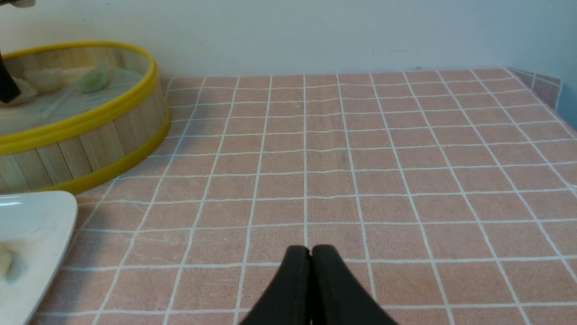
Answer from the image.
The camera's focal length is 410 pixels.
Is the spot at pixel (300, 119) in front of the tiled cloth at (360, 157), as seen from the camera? nope
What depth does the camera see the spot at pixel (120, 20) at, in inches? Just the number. 22.5
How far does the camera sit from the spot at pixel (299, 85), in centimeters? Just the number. 59.1
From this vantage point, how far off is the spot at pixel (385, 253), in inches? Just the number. 12.7
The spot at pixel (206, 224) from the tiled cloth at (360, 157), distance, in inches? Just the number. 6.9
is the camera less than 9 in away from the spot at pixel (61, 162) nope
